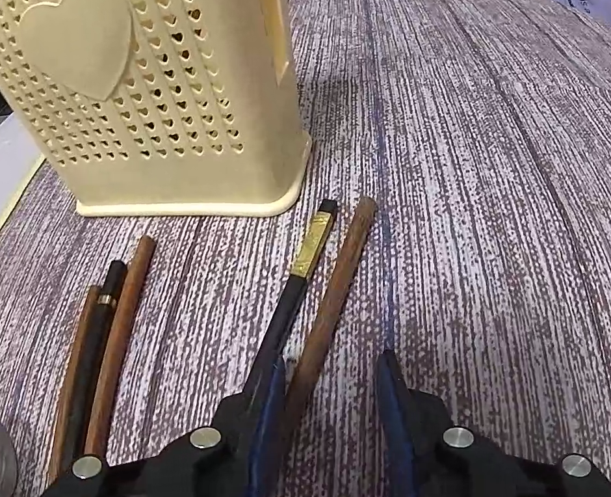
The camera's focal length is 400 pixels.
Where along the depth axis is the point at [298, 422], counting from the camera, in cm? The point at [298, 422] sits about 12.1 cm away.
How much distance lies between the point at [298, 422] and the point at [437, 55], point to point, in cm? approx 26.1 cm
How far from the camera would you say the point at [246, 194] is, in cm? The depth is 17.6 cm.
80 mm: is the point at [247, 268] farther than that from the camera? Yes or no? Yes
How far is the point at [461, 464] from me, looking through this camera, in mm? The depth is 68 mm.
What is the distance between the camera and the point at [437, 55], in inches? 10.2 in from the camera.
